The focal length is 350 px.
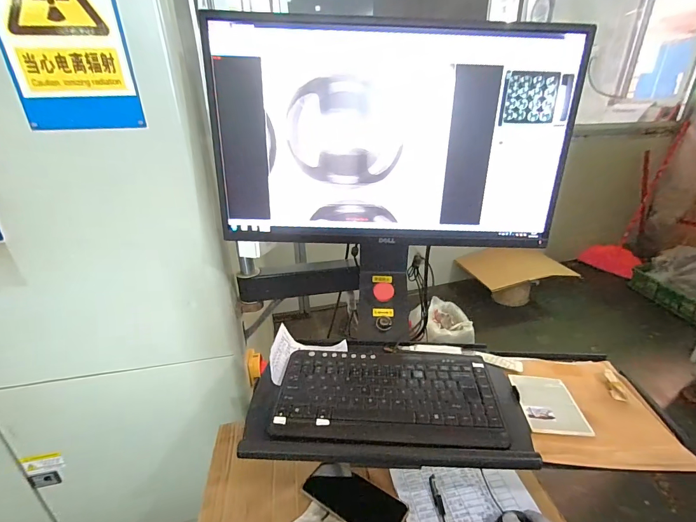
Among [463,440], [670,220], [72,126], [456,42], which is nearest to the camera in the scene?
[463,440]

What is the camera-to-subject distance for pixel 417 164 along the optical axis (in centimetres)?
56.5

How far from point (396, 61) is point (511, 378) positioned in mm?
515

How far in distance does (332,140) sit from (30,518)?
1105 mm

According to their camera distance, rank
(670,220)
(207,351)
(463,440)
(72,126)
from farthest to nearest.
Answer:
1. (670,220)
2. (207,351)
3. (72,126)
4. (463,440)

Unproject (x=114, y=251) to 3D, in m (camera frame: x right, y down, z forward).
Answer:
(-0.427, -0.016, 0.661)

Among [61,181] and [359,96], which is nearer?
[359,96]

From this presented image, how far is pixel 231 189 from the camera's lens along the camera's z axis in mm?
580

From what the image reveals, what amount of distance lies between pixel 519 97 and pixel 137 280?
733 mm

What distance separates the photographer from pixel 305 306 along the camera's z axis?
2212 millimetres

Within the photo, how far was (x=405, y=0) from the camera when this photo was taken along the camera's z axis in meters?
2.17

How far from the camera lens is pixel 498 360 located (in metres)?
0.59

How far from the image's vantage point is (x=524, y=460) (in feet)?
1.37

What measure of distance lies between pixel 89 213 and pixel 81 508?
2.510ft

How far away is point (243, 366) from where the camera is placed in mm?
815

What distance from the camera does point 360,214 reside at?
58.8 centimetres

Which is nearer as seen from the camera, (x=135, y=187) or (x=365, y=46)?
(x=365, y=46)

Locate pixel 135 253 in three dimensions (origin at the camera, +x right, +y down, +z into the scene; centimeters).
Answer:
(-39.4, -1.3, 67.0)

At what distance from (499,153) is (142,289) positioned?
691mm

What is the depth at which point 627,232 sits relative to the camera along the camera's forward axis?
2319mm

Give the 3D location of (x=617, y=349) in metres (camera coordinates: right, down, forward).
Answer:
(1.319, 0.435, 1.680)

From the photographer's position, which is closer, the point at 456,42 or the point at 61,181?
the point at 456,42

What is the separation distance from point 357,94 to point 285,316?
5.678 ft
